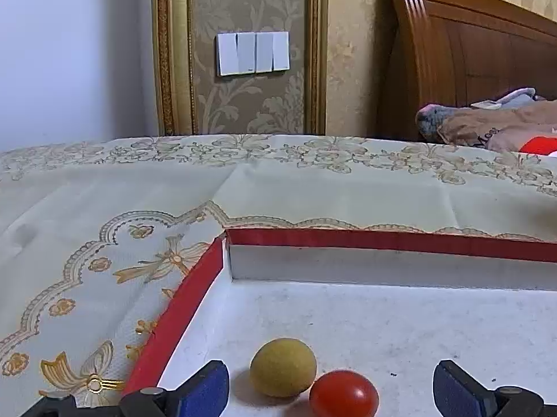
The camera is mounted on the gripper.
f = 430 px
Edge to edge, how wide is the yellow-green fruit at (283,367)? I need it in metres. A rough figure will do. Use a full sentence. The yellow-green fruit at (283,367) is approximately 0.03 metres in width.
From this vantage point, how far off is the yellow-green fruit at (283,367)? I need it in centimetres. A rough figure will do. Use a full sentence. Measured from the camera, the yellow-green fruit at (283,367) is 17 centimetres away.
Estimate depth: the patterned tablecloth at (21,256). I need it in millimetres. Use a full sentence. The distance between the lens and the patterned tablecloth at (21,256) is 276 millimetres.
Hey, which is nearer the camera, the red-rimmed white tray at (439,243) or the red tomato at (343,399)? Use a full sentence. Measured from the camera, the closer of the red-rimmed white tray at (439,243) and the red tomato at (343,399) is the red tomato.
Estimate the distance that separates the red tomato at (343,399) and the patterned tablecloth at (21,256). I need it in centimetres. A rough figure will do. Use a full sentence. Measured in 3D, the distance from the red tomato at (343,399) to the patterned tablecloth at (21,256) is 28 centimetres.
